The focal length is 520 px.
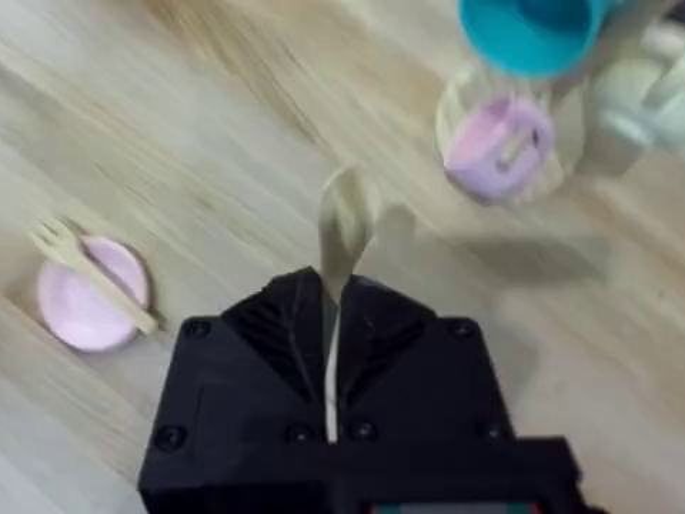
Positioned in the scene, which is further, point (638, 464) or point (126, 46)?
point (126, 46)

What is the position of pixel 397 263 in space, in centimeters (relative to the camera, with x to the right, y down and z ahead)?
(3.8, 0.4, 36.8)

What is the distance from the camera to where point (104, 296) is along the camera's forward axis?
36.2 cm

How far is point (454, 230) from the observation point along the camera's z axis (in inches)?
14.46

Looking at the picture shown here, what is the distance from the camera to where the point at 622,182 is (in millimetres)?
363

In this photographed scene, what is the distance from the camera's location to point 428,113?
0.370 m

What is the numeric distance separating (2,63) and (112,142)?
0.354 ft

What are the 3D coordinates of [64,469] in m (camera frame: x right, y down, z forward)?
(-0.202, 0.154, 0.374)

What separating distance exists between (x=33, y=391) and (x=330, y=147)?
282 mm

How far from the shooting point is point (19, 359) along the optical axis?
379 mm

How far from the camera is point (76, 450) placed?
1.228ft

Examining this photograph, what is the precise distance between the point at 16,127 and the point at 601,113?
39.4 centimetres

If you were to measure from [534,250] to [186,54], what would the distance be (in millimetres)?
287

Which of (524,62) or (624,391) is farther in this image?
(624,391)

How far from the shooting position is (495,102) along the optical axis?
31.3 cm

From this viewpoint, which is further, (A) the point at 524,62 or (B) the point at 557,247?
(B) the point at 557,247

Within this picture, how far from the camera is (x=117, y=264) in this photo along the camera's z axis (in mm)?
370
